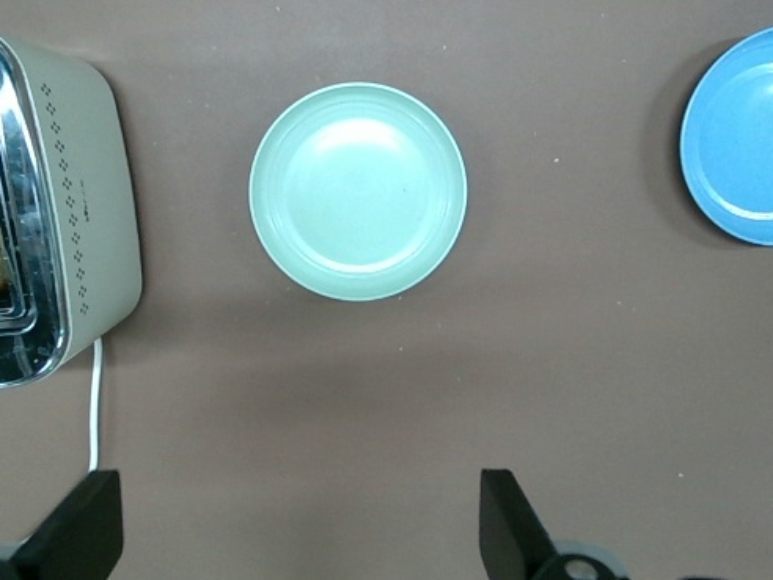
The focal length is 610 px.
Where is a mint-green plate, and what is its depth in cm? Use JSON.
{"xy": [359, 170], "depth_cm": 57.0}
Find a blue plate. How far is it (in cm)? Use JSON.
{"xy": [761, 128], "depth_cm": 55.7}
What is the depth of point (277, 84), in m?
0.56
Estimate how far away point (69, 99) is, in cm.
45.7
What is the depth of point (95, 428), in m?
0.61
